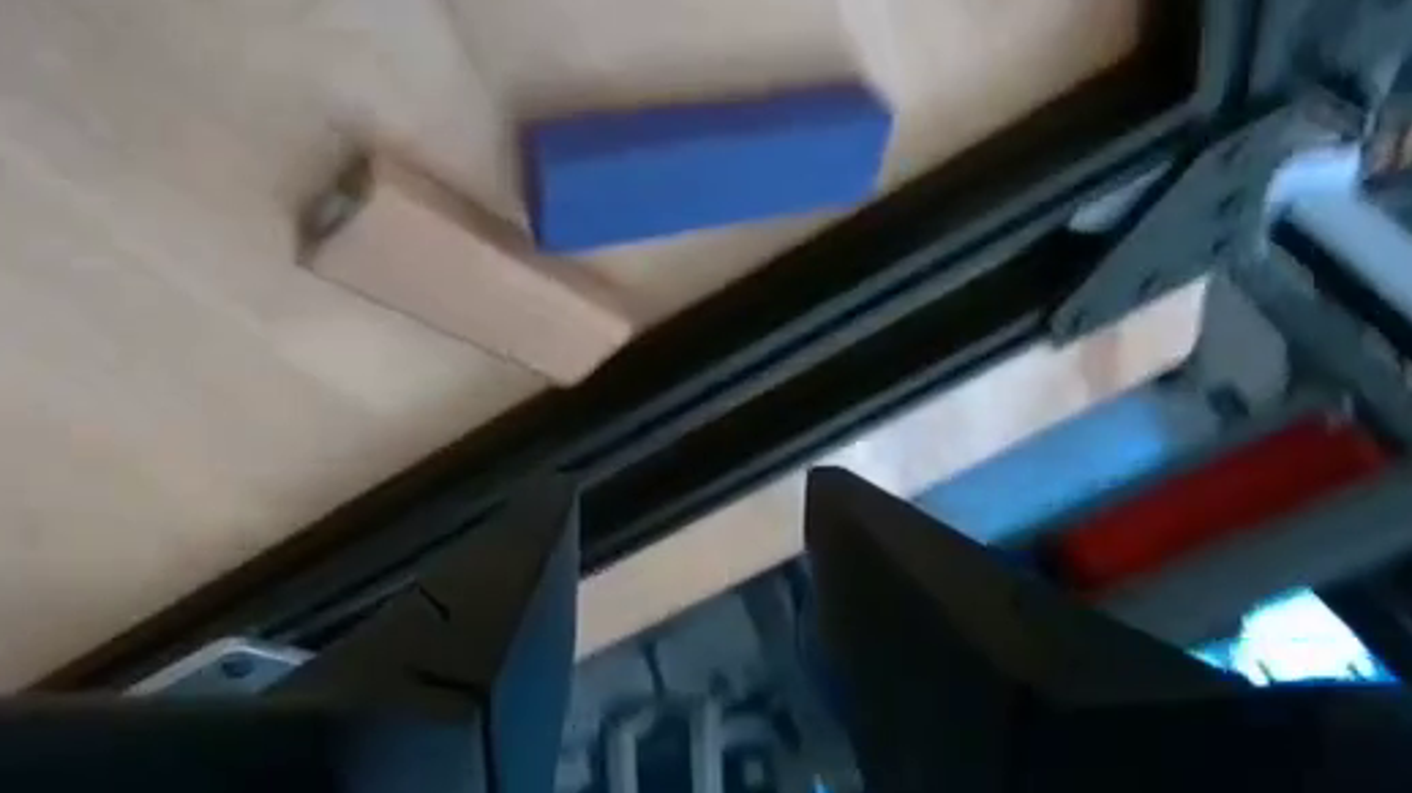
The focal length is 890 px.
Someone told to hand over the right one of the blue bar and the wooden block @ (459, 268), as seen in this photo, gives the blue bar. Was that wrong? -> no
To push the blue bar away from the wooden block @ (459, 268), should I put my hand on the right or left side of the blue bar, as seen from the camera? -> left
